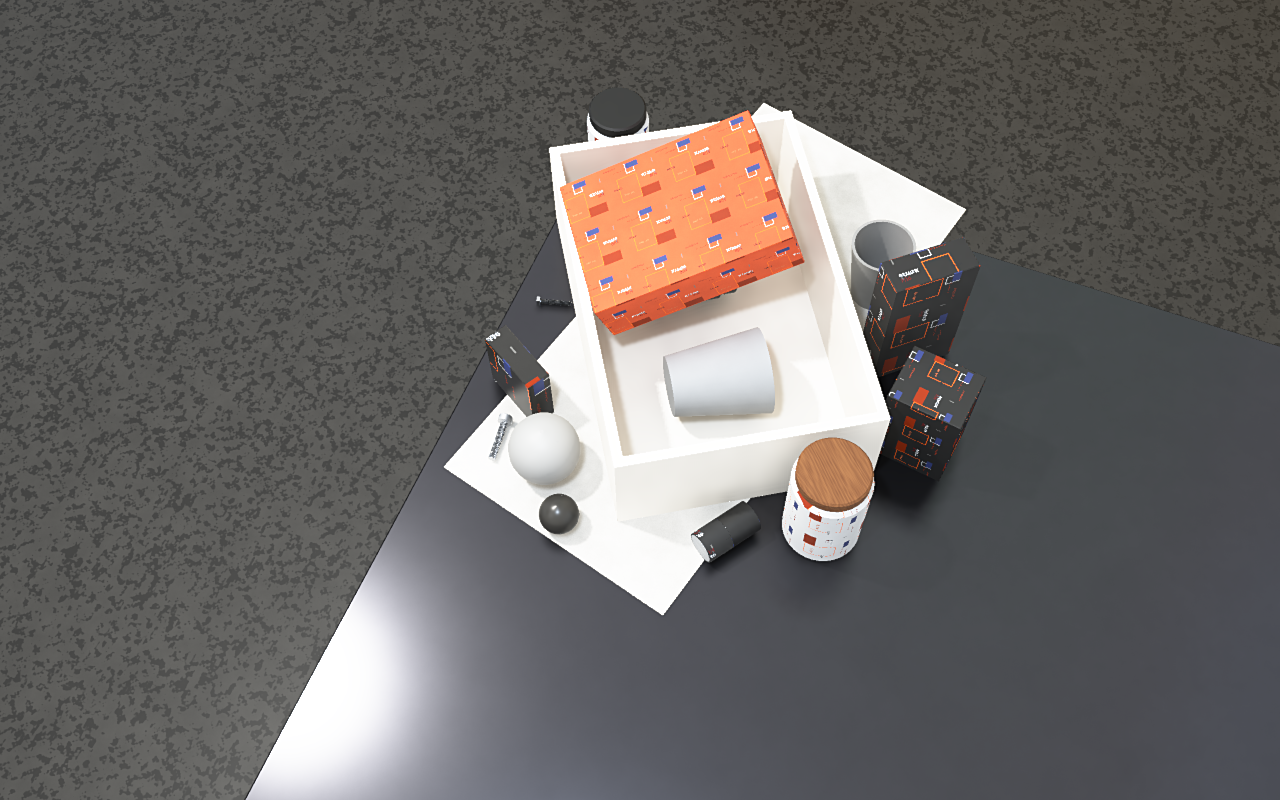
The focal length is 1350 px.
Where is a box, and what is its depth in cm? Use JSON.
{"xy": [680, 224], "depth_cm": 131.2}
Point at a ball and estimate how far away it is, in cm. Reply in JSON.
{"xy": [558, 514], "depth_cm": 129.5}
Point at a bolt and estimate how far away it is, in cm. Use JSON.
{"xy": [503, 425], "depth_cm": 137.4}
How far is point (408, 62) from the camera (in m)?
2.622
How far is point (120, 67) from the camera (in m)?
2.623
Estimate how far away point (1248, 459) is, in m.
1.361
